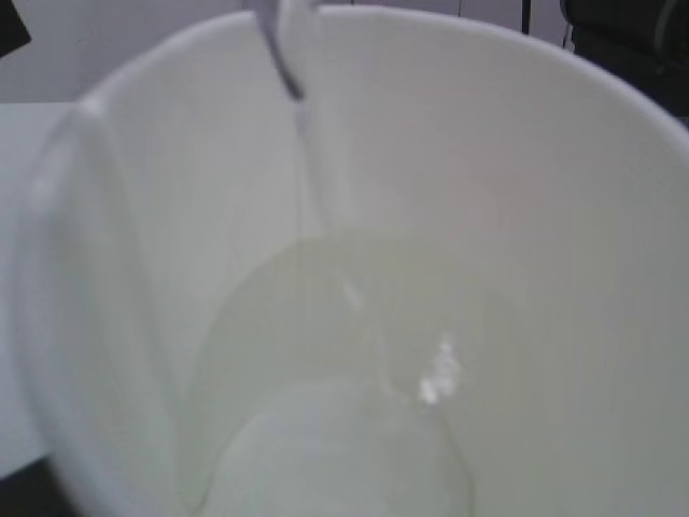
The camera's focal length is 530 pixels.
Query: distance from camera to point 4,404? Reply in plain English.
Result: I'd say 278 millimetres.
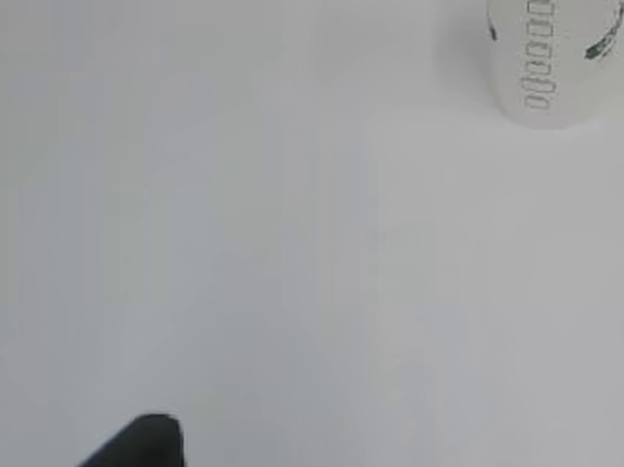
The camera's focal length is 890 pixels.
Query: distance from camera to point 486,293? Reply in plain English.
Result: I'd say 417 millimetres.
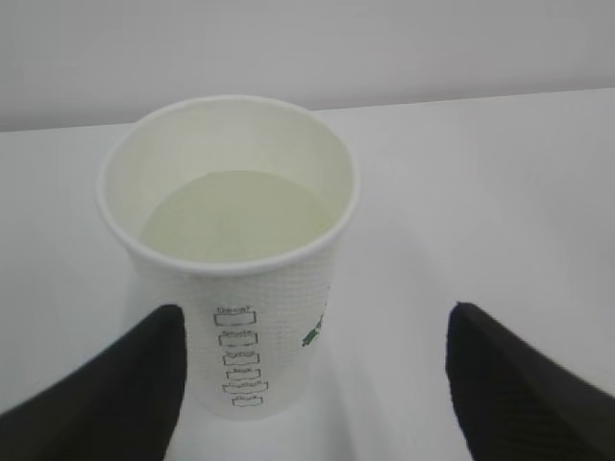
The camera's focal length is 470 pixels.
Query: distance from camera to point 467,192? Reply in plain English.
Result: I'd say 318 millimetres.
